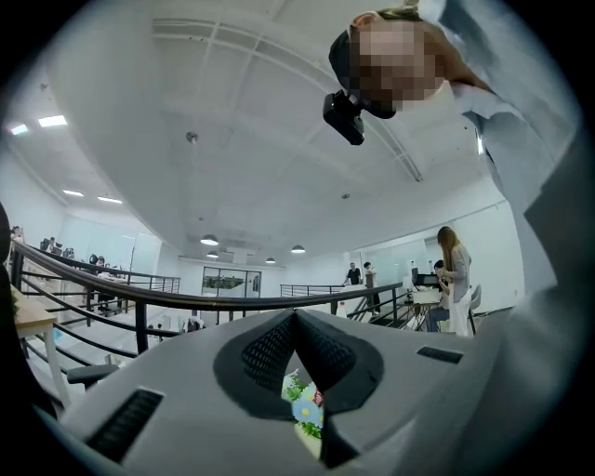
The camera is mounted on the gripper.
From the camera, how far is point (226, 319)?

6.97 meters

Point (343, 258) is how far from the camera?

5.13 meters

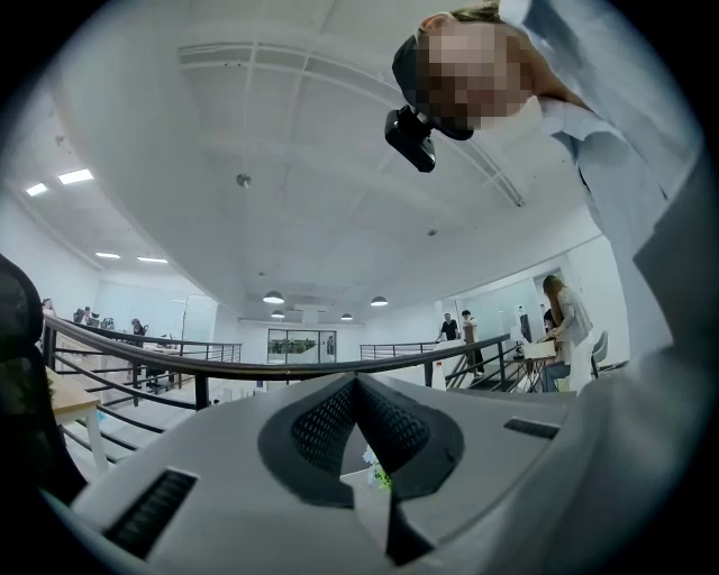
From the camera, how far is point (375, 286)?

6.50 meters

Point (305, 164) is how far from the camera?

2.11 meters

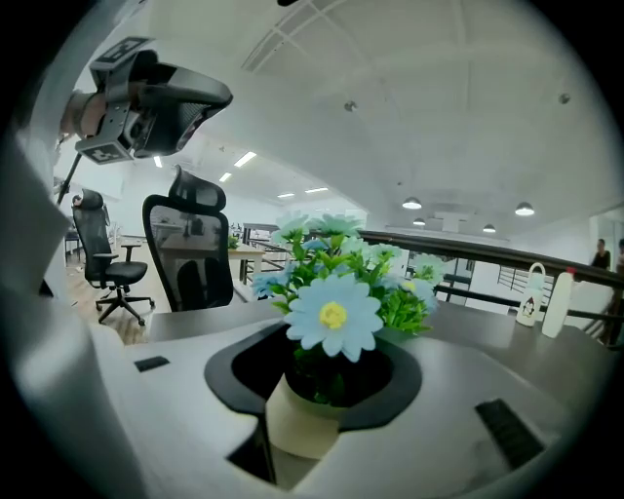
From the camera, how far is point (288, 140)?

2.23 meters

Point (382, 141) is how far from the camera?

2.86 meters

